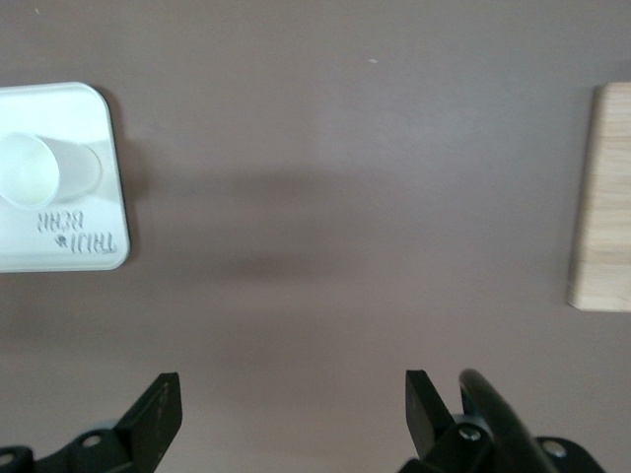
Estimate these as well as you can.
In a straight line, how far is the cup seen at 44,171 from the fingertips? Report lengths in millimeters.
405 millimeters.
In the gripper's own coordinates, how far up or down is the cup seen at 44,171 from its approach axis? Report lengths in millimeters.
102 millimeters up.
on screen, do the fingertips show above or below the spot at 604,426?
Above.
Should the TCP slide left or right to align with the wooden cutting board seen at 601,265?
Right.
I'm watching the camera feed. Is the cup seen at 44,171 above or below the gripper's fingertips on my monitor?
Above.
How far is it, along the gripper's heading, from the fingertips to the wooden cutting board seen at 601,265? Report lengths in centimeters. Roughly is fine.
24 centimeters.
